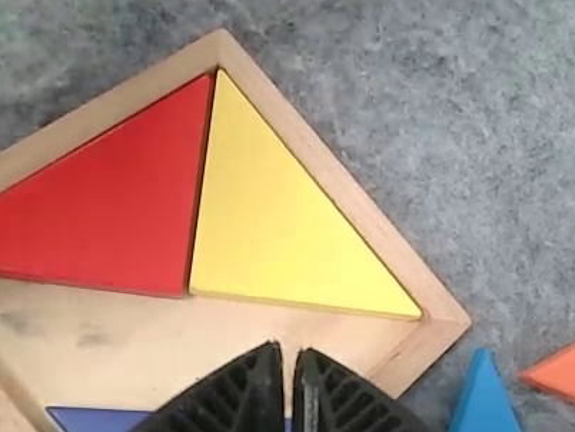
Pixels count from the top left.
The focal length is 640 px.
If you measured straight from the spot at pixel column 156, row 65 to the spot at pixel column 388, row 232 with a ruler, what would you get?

8.5 centimeters

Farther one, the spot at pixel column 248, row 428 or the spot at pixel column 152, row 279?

the spot at pixel column 152, row 279

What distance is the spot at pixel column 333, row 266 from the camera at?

18.8 centimeters

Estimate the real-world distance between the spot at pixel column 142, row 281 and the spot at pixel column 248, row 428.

7.2 centimeters

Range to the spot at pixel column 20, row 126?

19.1 centimeters

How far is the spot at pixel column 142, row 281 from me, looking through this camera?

17.4 centimeters

